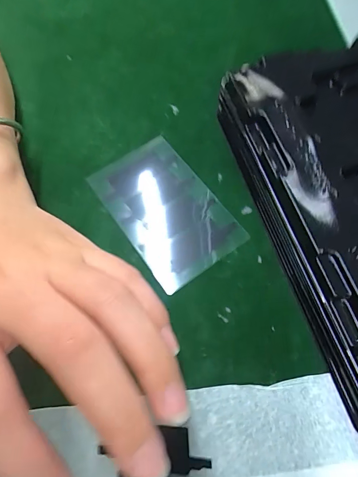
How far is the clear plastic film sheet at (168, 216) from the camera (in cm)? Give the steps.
Edge pixels: (128, 153), (209, 267)
Physical size ≈ 8.9 cm
Size in the image = sqrt((209 - 128)^2 + (267 - 153)^2) = 140 px
Focal length ≈ 350 px
Depth = focal length * physical size / size in the image = 350 * 8.9 / 140 = 22.2 cm
